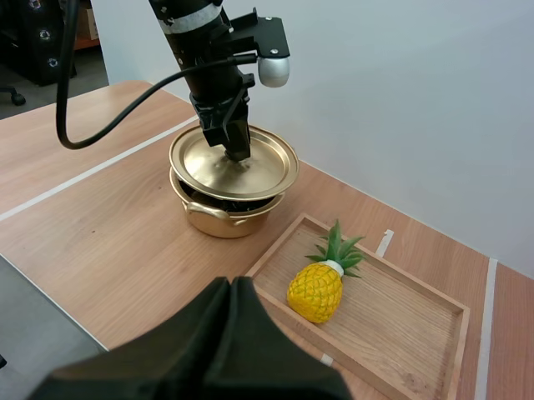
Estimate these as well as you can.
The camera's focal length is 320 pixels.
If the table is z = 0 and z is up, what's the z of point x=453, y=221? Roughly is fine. 3 cm
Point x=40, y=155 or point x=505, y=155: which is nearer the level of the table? point x=40, y=155
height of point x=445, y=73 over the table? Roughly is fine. 23 cm
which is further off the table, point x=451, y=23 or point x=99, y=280 point x=451, y=23
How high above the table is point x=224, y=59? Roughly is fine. 25 cm
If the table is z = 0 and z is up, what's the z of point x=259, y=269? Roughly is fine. 2 cm
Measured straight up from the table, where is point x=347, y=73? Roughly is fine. 19 cm
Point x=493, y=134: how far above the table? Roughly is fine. 19 cm
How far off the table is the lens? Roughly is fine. 37 cm
